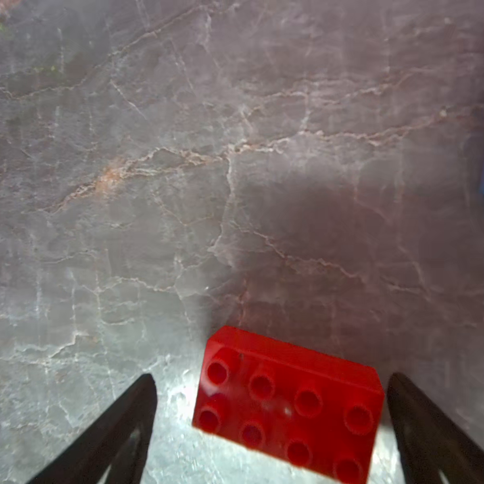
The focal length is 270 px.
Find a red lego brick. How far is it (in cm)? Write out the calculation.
Pixel: (296, 402)
Endpoints: (200, 379), (376, 430)
Size in the image = √((376 - 200)² + (430 - 379)²) = 183 px
Real size ≈ 6.2 cm
Distance = focal length · real size / size in the image = 270 · 6.2 / 183 = 9.1 cm
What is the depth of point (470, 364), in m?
0.101
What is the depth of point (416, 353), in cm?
10.5
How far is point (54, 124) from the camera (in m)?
0.138
